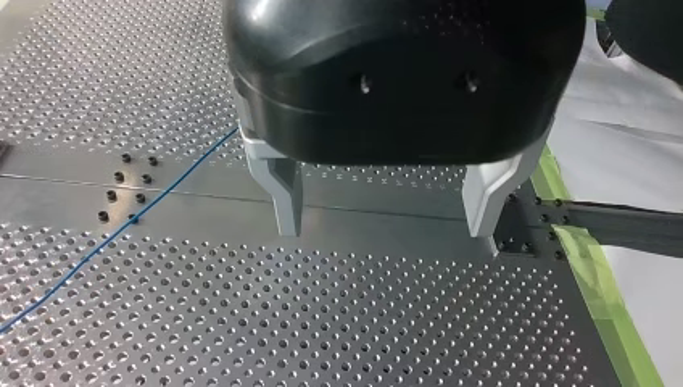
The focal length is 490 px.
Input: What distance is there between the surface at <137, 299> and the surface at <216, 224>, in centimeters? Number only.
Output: 11.3
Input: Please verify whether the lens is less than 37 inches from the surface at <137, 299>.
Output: yes
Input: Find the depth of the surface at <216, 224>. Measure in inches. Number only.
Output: 21.4
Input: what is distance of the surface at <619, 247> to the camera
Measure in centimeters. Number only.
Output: 62.0
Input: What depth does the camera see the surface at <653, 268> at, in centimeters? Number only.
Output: 61.4
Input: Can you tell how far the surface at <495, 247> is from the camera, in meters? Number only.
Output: 0.591
